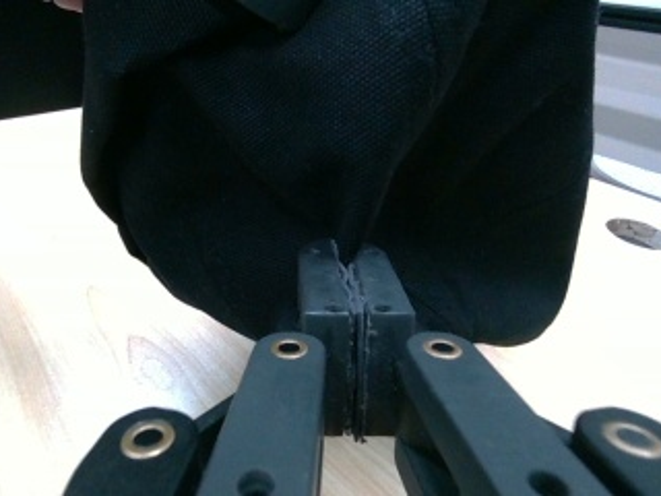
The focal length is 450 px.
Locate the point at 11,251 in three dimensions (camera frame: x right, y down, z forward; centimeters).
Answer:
(-22.1, 0.2, 29.4)

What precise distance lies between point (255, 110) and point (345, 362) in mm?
55

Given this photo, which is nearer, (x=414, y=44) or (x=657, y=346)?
(x=414, y=44)

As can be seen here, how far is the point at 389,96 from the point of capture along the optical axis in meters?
0.087

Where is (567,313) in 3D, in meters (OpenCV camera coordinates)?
(0.151, 0.042, 0.297)

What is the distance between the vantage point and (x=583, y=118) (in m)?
0.116

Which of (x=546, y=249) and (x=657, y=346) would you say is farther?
(x=657, y=346)

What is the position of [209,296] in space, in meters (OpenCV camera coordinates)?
(-0.036, 0.015, 0.133)

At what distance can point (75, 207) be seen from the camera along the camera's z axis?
1.140 feet

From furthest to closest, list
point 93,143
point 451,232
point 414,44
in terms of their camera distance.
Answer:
1. point 451,232
2. point 93,143
3. point 414,44

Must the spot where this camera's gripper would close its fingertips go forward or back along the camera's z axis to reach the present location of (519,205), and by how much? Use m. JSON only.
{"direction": "forward", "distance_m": 0.024}

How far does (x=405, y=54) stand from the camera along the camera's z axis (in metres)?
0.084

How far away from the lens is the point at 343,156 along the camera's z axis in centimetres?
9.3

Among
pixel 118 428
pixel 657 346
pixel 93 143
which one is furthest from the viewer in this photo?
pixel 657 346

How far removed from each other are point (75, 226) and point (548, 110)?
1.068ft

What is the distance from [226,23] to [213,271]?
0.065 meters

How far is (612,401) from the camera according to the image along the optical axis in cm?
24.2

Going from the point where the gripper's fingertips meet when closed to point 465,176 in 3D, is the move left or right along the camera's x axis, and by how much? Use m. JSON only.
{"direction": "right", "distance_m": 0.038}

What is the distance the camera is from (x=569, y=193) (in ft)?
0.434

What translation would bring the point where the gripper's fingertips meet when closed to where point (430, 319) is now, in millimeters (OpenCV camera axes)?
(31, 16, 34)

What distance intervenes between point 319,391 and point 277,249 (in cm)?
6.0

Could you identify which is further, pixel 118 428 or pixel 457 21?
pixel 457 21

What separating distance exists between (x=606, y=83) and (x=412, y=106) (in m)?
1.448

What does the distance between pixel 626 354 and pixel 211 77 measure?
284 millimetres

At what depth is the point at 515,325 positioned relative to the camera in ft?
0.537

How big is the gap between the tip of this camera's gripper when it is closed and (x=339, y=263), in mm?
6

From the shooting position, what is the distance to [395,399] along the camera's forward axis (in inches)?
3.25
